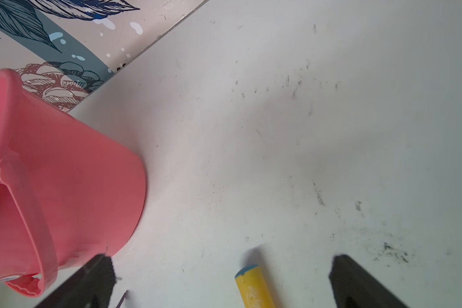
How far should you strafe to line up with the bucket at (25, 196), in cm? 15.0 cm left.
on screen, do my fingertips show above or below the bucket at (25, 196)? Below.
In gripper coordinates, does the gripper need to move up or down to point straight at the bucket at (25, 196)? Down.
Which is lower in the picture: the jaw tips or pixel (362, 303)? Pixel (362, 303).
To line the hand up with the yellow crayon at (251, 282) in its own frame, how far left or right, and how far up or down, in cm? 2.5 cm right, 10.8 cm down.
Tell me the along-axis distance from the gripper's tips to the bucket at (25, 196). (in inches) About 2.7 in.
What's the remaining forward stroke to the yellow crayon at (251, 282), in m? About 0.062 m.
